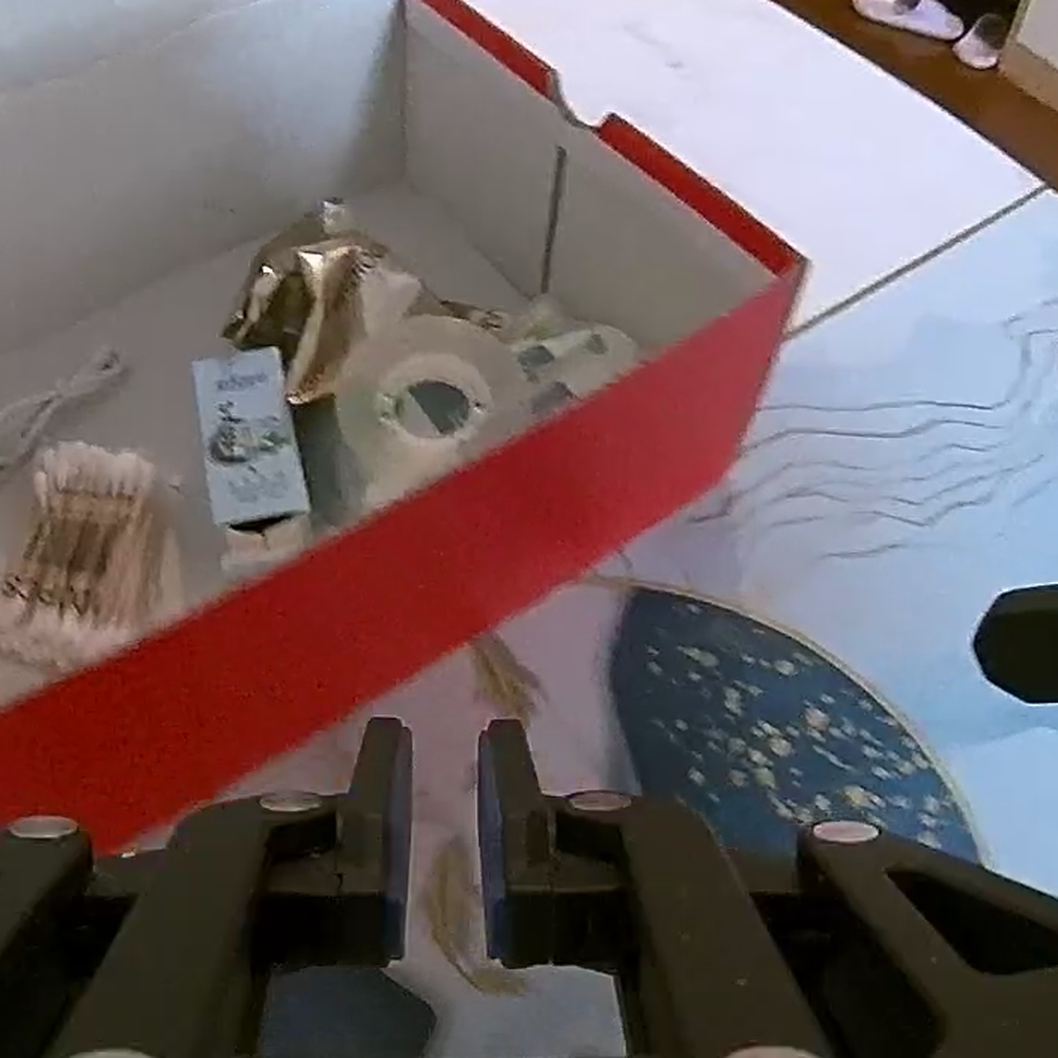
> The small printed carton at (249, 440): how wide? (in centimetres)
3.0 centimetres
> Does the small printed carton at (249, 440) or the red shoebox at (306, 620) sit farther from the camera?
The small printed carton
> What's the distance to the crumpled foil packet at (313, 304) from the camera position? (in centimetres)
37.2 centimetres
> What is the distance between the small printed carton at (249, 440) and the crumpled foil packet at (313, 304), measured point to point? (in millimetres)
52 millimetres
